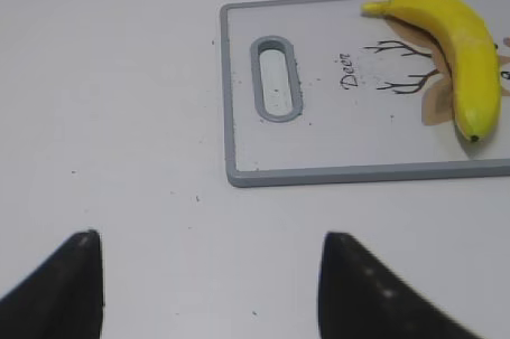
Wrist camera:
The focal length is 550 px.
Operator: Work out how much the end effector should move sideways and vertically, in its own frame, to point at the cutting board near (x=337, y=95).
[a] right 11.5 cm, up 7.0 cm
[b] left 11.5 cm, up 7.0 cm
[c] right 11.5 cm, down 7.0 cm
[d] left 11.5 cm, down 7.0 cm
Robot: c
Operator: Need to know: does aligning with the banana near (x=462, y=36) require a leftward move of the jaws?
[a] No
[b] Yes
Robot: a
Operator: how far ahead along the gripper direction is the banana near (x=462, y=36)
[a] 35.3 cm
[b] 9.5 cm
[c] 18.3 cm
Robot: a
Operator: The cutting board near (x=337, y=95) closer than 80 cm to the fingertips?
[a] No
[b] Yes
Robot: b
